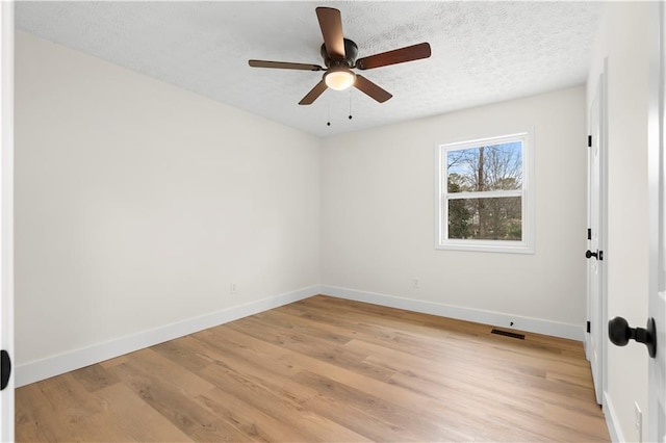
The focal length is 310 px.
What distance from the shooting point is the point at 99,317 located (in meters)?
2.65

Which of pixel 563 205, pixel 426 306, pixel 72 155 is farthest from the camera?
pixel 426 306

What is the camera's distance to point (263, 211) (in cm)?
418

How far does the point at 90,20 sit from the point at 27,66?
25.5 inches

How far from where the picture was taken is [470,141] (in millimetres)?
3740

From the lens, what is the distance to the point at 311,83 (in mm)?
3051

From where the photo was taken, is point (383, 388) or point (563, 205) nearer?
point (383, 388)

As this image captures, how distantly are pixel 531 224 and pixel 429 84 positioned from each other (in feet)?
6.16

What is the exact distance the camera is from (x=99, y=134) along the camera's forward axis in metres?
2.67

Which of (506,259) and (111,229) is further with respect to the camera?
(506,259)

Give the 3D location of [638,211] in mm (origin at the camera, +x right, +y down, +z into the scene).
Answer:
(1279, -41, 1284)

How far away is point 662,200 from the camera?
1.99ft

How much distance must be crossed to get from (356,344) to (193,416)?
1.56 m

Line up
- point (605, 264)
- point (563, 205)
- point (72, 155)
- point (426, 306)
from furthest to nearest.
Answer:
point (426, 306)
point (563, 205)
point (72, 155)
point (605, 264)

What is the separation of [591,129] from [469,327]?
7.44 feet

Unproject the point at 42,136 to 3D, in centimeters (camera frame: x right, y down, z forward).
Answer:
(-224, -65, 236)

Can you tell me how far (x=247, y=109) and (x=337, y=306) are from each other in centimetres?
289

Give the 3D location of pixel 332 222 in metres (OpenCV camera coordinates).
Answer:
(-0.01, 0.01, 4.98)

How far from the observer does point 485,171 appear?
3.80m

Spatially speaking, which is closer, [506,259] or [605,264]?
[605,264]

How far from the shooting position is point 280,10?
79.1 inches

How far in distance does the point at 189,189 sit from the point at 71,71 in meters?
1.34

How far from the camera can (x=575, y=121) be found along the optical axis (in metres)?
3.10
